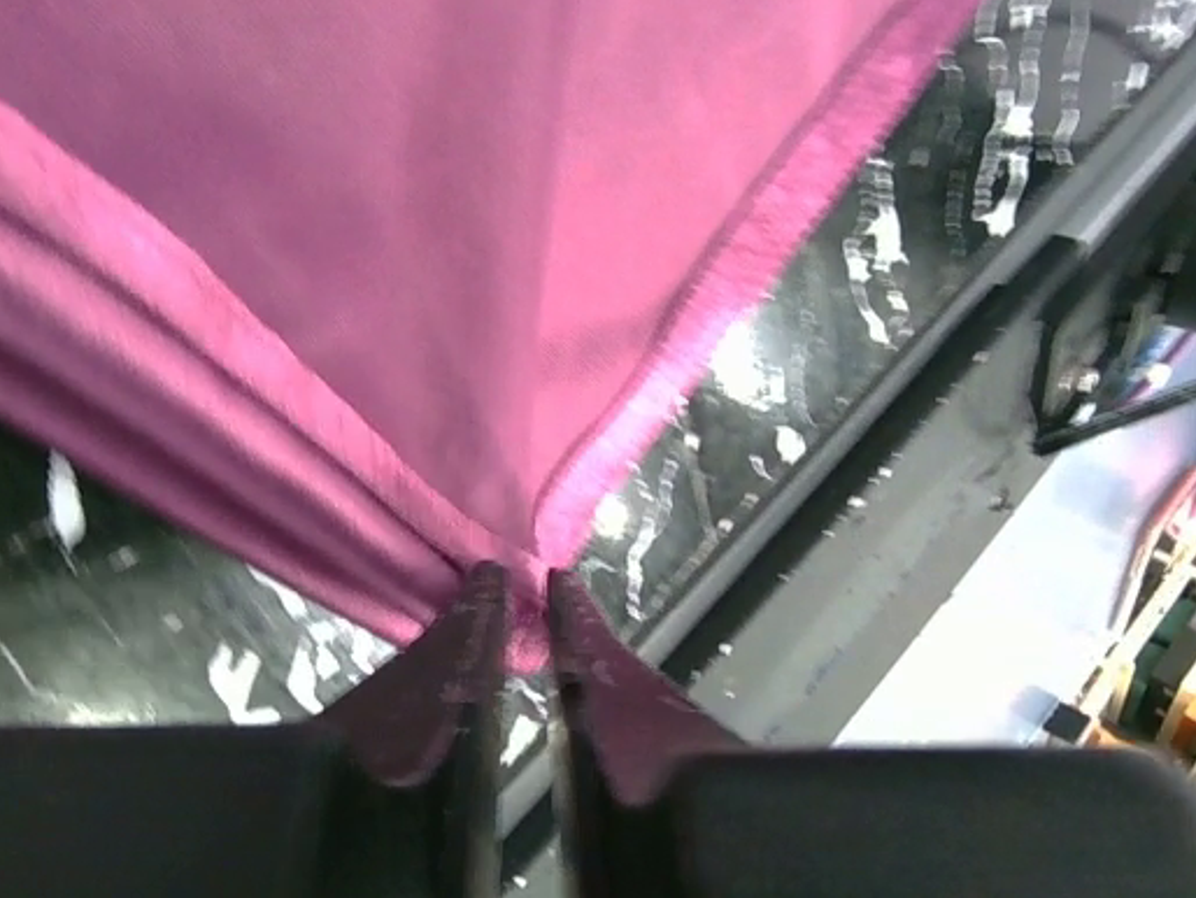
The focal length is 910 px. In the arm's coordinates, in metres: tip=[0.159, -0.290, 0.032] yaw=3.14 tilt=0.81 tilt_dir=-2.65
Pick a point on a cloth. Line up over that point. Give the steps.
Cloth: at (345, 222)
Spot straight below the gripper: (488, 557)
Gap right in the picture ≈ -0.017 m
Gap up in the picture ≈ 0.059 m
Picture right, in the arm's axes = (cos(yaw), sin(yaw)) = (cos(3.14), sin(3.14)) = (-1.000, 0.002)
Picture up, in the arm's axes = (-sin(yaw), cos(yaw)) = (-0.002, -1.000)
Move = gap right × picture right + gap up × picture up = -0.017 × (-1.000, 0.002) + 0.059 × (-0.002, -1.000) = (0.017, -0.059) m
Target = tip + move = (0.159, -0.290) + (0.017, -0.059) = (0.176, -0.349) m
Length of the move = √(0.017² + (-0.059)²) = 0.061 m
Lined up before moving (within 0.02 m)? 0.061 ≥ 0.02, so no
